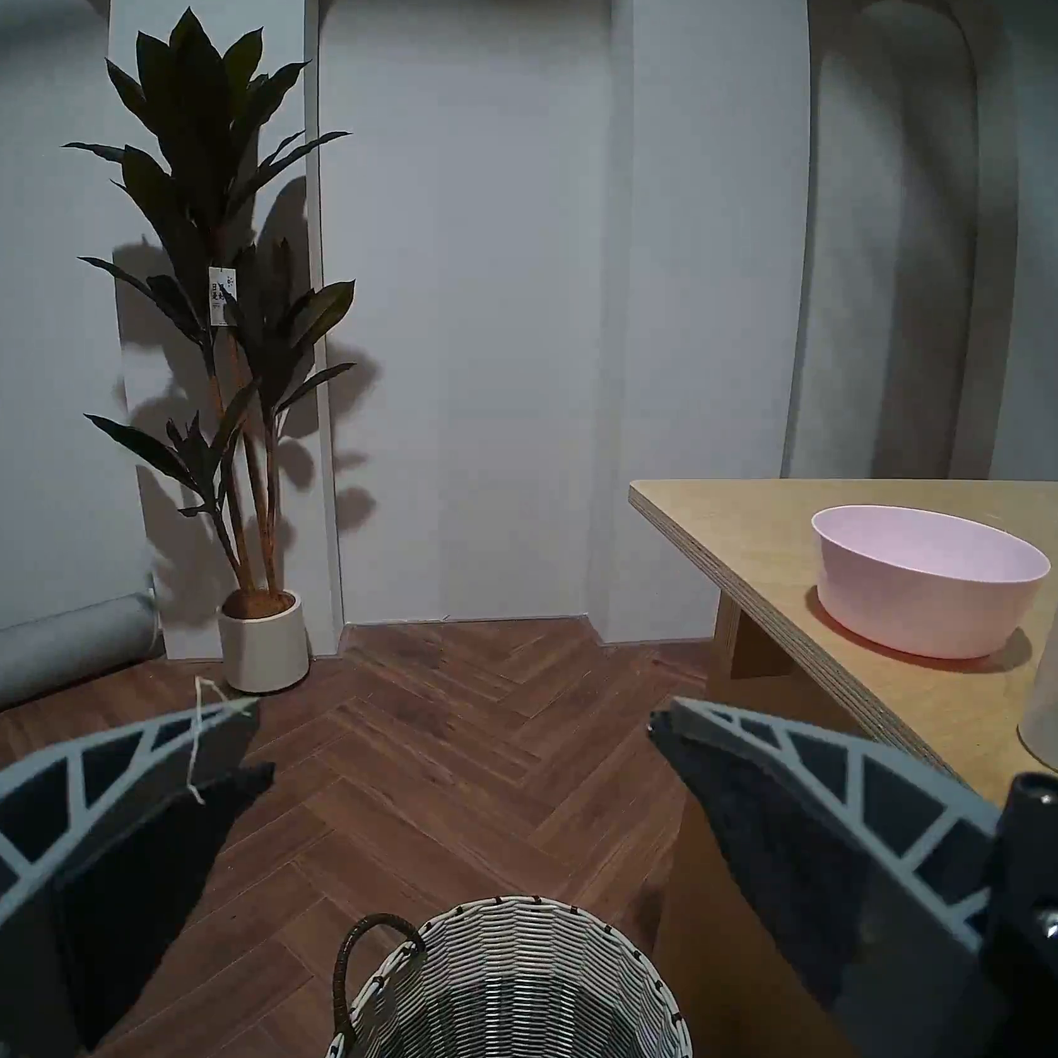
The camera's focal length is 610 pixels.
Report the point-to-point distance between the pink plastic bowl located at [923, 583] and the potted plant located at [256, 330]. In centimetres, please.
144.8

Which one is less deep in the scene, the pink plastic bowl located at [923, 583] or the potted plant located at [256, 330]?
pink plastic bowl

